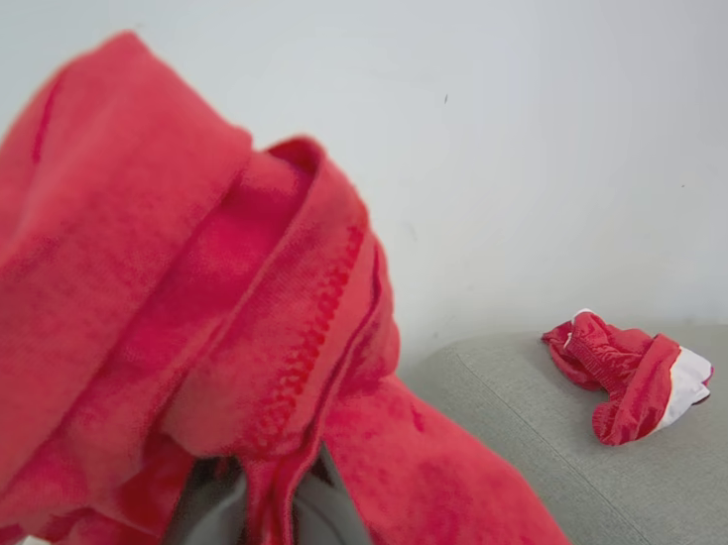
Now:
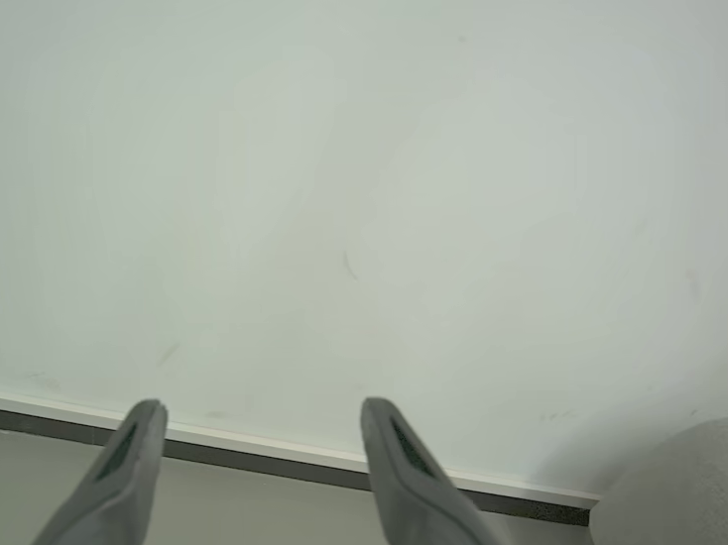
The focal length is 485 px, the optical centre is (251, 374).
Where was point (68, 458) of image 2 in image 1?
out of view
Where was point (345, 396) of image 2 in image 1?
hidden
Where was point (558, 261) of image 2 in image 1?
hidden
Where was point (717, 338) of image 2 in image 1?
[439, 273]
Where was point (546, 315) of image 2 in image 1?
hidden
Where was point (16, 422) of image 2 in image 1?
out of view
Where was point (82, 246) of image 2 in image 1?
out of view
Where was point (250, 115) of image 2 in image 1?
out of view
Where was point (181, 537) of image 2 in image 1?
out of view
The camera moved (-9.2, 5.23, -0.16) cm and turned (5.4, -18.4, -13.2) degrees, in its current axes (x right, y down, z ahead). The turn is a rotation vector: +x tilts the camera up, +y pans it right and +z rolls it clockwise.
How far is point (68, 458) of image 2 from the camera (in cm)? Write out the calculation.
Same point in image 1: out of view, so can't triangulate
Depth ≈ 74.8 cm
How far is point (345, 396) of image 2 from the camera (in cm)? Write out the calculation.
Same point in image 1: hidden, so can't triangulate
Depth ≈ 70.9 cm
